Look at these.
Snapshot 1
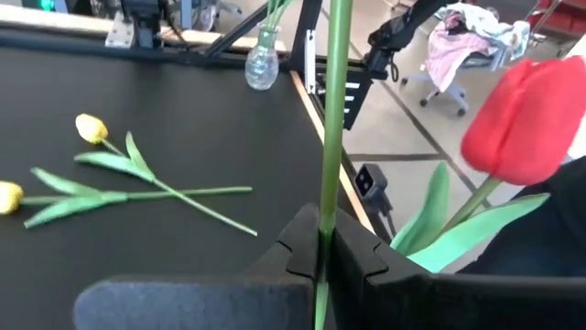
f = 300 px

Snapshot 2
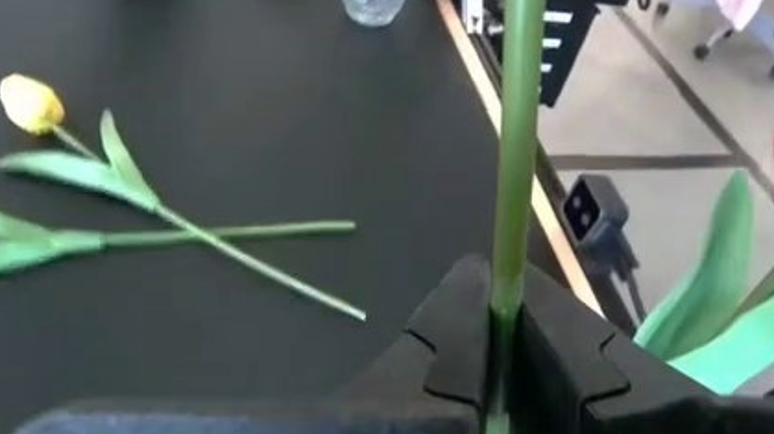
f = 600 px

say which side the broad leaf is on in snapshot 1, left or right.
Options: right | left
left
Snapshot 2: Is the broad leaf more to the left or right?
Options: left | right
left
